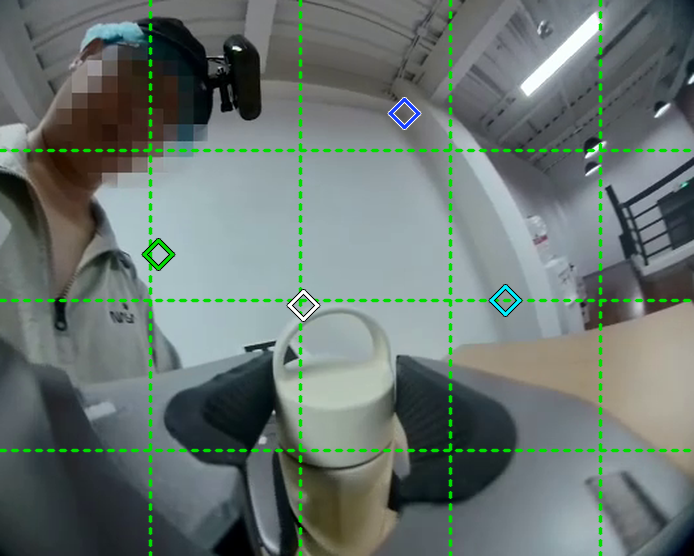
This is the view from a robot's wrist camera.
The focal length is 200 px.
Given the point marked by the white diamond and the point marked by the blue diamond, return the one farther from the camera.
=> the point marked by the blue diamond
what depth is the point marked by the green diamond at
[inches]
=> approx. 21.9 in
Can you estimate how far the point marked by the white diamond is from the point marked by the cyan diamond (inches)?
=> approx. 46.8 in
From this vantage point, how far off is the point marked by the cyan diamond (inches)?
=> approx. 41.7 in
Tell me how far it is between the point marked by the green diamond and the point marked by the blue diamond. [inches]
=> approx. 74.1 in
